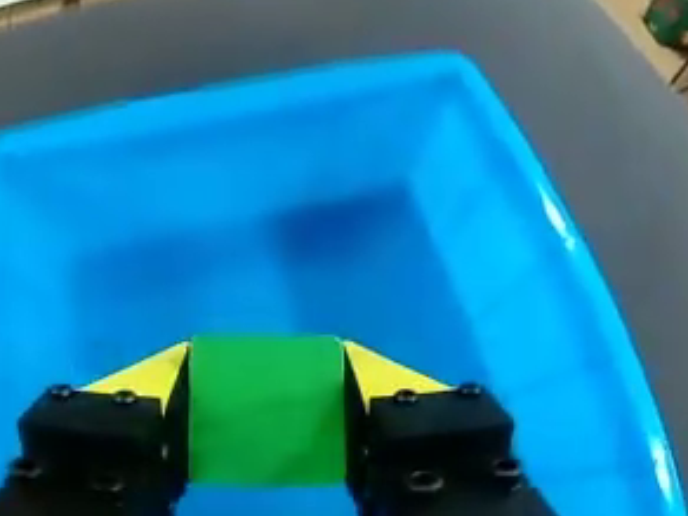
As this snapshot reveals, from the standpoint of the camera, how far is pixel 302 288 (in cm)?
18.9

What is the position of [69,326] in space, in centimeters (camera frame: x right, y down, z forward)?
(-10.0, 2.9, 16.5)

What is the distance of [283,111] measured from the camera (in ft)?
0.50

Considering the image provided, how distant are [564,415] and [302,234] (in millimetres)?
120

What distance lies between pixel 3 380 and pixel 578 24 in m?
0.39

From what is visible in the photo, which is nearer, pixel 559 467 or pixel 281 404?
pixel 281 404

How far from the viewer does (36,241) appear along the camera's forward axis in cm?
14.7

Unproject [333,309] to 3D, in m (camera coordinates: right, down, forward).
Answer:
(-0.004, 0.020, 0.187)

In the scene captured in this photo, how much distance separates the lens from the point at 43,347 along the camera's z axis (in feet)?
0.45

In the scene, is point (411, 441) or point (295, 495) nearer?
point (411, 441)

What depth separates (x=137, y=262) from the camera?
7.09 inches

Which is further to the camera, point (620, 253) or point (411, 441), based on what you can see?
point (620, 253)

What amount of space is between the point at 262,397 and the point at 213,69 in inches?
7.50

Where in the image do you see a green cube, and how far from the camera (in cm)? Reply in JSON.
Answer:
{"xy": [265, 425], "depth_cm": 10.5}

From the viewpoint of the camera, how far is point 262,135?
15.8 centimetres

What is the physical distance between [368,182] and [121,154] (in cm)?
10.0

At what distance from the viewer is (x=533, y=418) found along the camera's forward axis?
0.521 ft

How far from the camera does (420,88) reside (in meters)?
0.16
